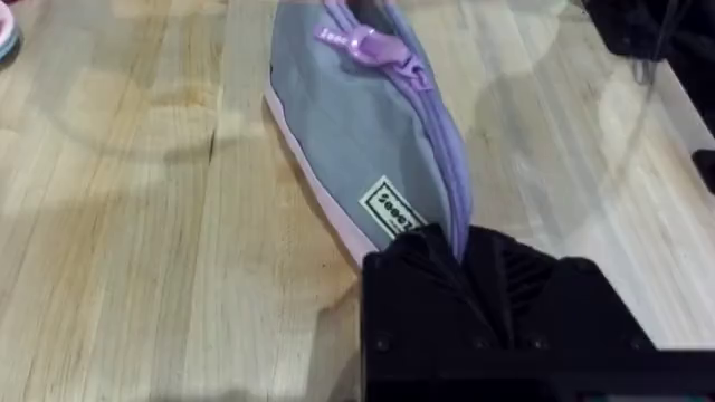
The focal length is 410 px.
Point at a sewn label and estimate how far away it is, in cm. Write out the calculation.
Location: (390, 209)
Edges: (378, 224), (405, 199)
Size in pixels = √((405 − 378)² + (224 − 199)²) = 37 px
Real size ≈ 1.9 cm
Depth = focal length × real size ÷ size in pixels = 410 × 1.9 ÷ 37 = 21.1 cm
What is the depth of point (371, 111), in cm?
20.3
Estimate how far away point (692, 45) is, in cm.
43.0
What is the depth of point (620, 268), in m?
0.292
